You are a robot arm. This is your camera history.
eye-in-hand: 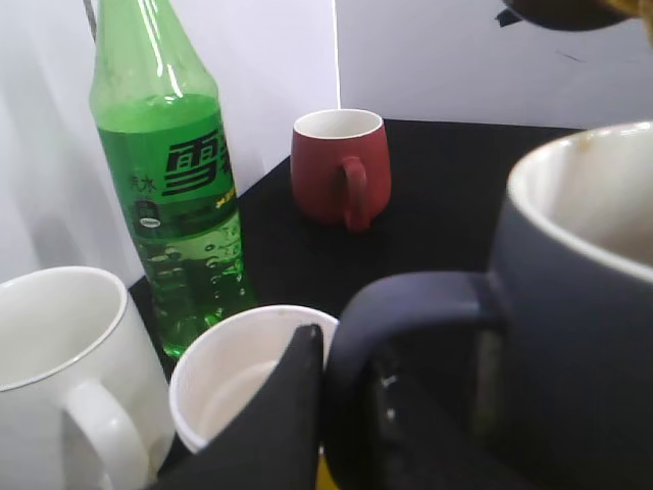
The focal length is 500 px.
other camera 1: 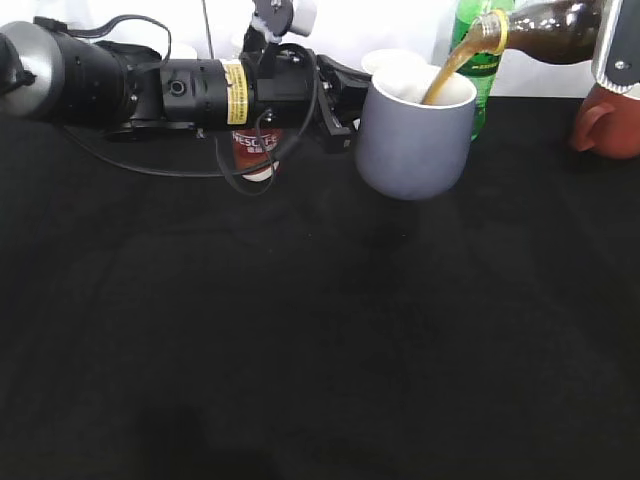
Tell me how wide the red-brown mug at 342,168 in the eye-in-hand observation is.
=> 0.089 m
